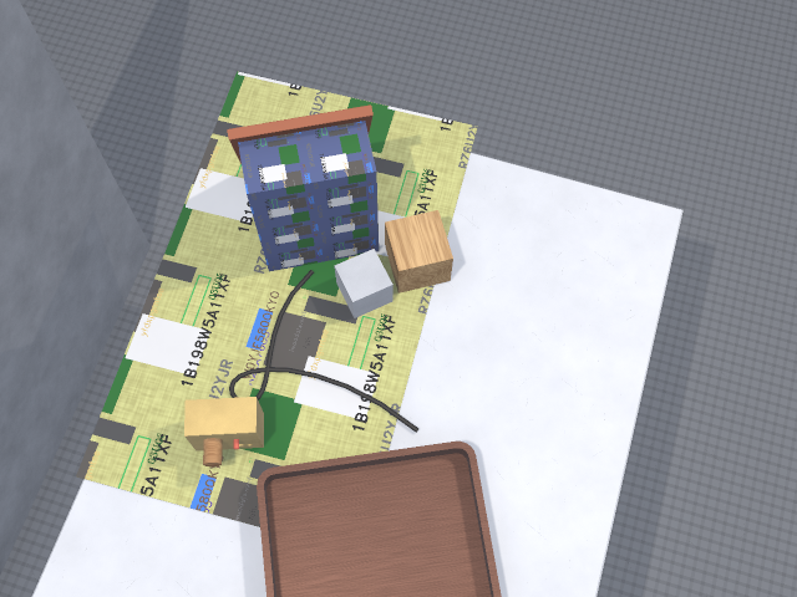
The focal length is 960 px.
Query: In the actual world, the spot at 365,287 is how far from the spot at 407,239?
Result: 3in
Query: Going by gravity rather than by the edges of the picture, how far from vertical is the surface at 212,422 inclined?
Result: 90°
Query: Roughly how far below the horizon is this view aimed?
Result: 67°
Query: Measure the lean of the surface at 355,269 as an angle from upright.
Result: 90°
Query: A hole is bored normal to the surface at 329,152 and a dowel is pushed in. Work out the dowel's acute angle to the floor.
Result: 90°
